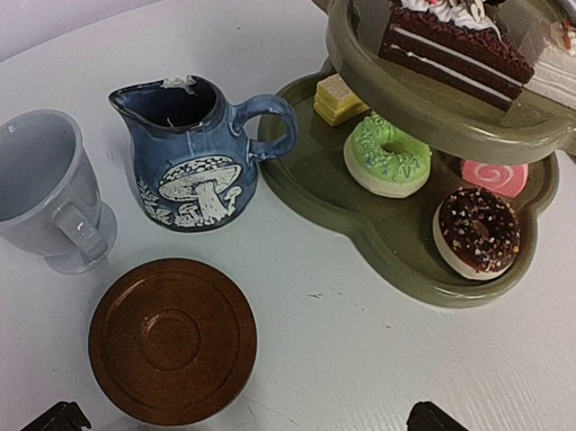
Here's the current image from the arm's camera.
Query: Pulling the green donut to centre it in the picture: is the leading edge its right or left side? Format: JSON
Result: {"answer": "left"}
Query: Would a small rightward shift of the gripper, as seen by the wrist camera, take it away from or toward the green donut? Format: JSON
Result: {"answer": "toward"}
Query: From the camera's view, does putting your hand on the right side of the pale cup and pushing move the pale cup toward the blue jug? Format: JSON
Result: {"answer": "no"}
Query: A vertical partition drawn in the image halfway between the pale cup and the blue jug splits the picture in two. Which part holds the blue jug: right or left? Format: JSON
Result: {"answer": "right"}
